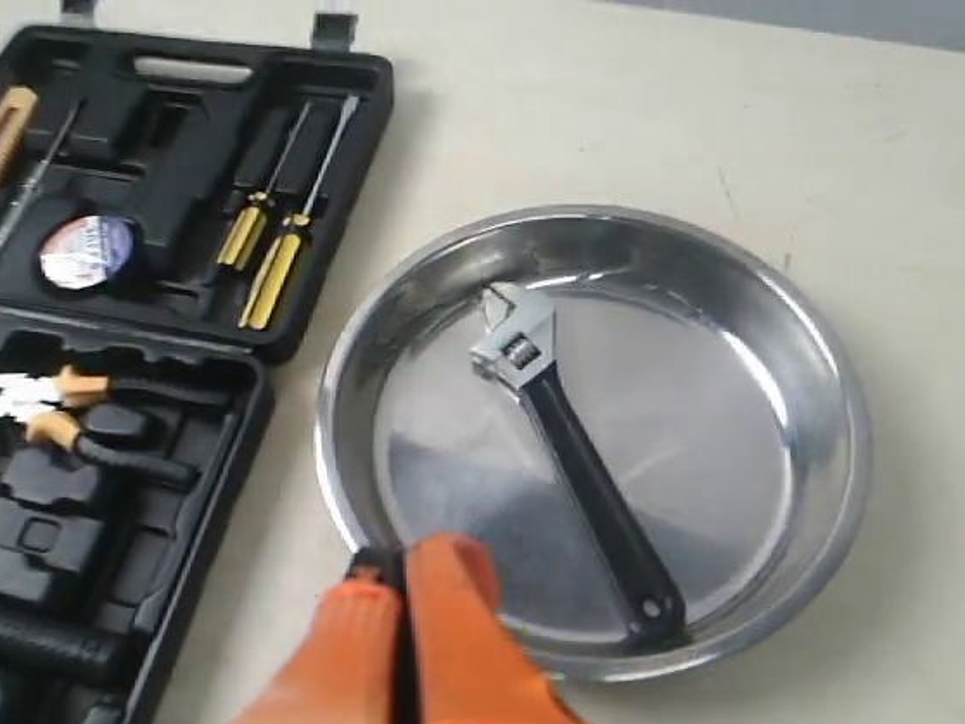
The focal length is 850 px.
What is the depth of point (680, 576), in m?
0.370
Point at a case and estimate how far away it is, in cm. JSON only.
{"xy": [206, 501], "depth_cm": 39.4}
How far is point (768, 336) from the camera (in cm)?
40.9
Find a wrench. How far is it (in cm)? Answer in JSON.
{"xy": [578, 458], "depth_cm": 39.6}
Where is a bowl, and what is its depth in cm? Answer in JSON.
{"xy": [825, 519], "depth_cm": 35.0}
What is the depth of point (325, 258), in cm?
47.9
